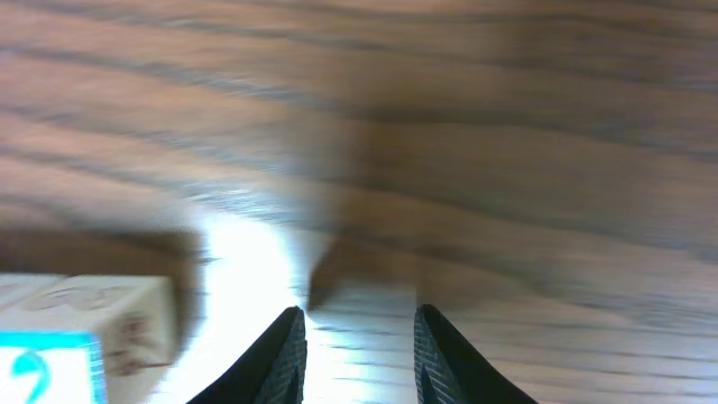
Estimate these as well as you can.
Q: What's the straight-line gap from fingertip to the white block seen at (x=88, y=331), in centimetres?
A: 6.2 cm
